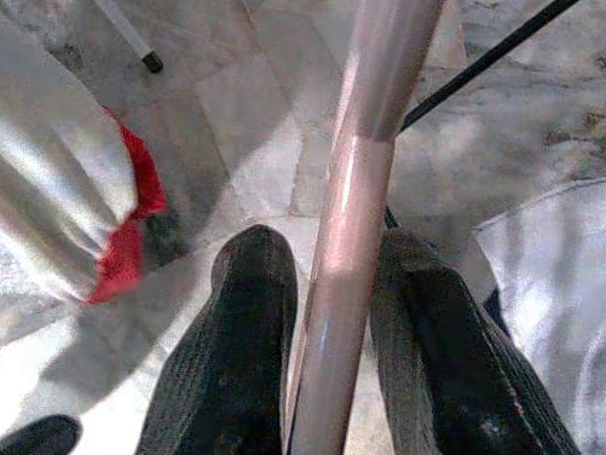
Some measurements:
Quick one: how much further out is pixel column 312, row 36 than pixel column 146, row 369? Round it.

6 inches.

Quick one: how much further out is pixel column 213, row 245 than pixel column 457, row 82? Round it.

5 inches.

Quick one: how much further out is pixel column 527, row 84 than pixel column 335, row 257? Round it.

31 inches.

Can you estimate how far the pink bar at column 358, row 172 is from pixel column 312, row 36? Round it.

32 inches.

Find the distance between pixel column 146, row 369 and pixel column 457, row 82. Round it.

21 inches.

Find the distance between the pink bar at column 358, row 172 and the camera. Round it.

3 inches.

What's the distance from my viewpoint to pixel column 475, row 312? Round it.

3 inches.

